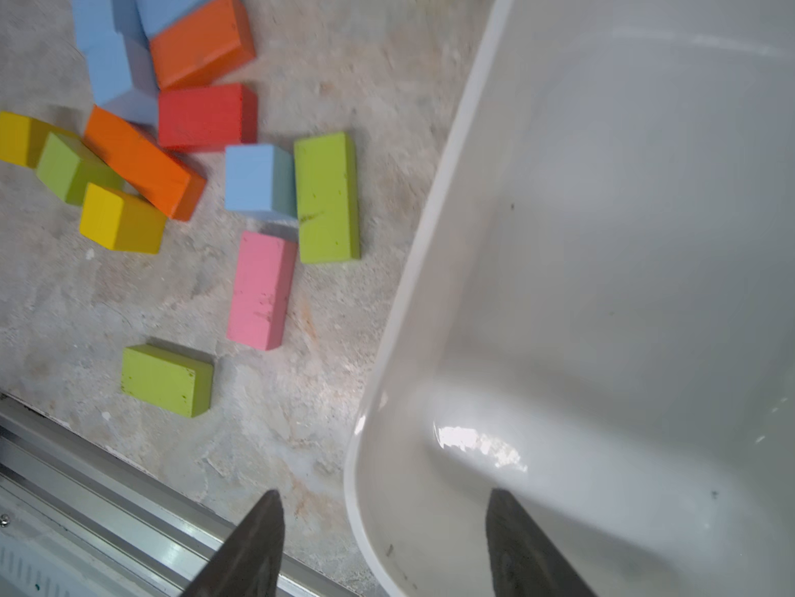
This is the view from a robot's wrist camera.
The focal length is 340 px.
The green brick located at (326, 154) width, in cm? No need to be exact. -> 3cm, roughly.
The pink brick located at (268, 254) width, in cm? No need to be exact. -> 3cm, roughly.
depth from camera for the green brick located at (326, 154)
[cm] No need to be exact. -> I'd estimate 18cm.
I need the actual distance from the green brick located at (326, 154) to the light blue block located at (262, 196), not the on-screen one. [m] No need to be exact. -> 0.04m or so.
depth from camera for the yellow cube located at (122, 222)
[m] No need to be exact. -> I'd say 0.21m.
